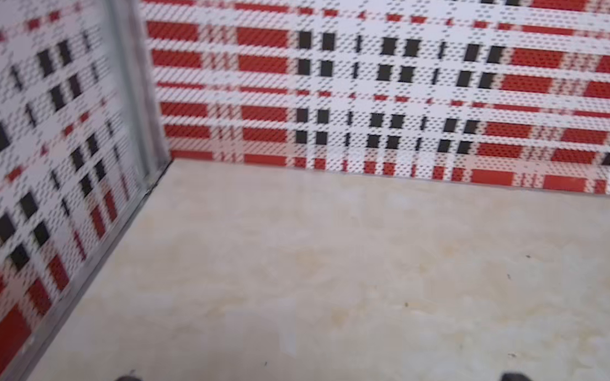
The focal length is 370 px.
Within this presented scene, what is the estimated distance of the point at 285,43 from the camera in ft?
1.598

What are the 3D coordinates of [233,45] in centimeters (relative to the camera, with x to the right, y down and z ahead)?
(-9.3, -17.9, 49.0)

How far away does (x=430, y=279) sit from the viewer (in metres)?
0.396

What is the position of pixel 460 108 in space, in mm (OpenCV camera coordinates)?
(223, -110, 524)

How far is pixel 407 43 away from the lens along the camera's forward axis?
0.477 meters

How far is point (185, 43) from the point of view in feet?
1.614

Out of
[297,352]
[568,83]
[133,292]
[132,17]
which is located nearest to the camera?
[297,352]

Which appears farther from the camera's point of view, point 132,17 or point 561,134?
point 561,134

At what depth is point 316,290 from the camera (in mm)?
381

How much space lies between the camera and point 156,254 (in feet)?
1.354

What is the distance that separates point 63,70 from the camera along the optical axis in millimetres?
397

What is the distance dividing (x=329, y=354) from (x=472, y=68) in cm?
38.7

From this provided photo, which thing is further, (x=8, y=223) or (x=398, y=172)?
(x=398, y=172)

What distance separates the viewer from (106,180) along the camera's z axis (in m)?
0.495

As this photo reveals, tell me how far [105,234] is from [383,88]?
417 mm

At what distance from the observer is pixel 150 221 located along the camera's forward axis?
1.493ft

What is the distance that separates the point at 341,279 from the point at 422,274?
0.089 meters

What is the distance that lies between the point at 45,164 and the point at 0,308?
129 mm

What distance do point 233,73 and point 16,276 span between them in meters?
0.323

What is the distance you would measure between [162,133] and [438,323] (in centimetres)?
44.9

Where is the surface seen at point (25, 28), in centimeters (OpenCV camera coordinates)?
(-25.0, -13.6, 34.2)

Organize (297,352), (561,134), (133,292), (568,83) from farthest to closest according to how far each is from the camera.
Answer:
(561,134) > (568,83) > (133,292) > (297,352)

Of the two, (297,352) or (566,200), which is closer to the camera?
(297,352)
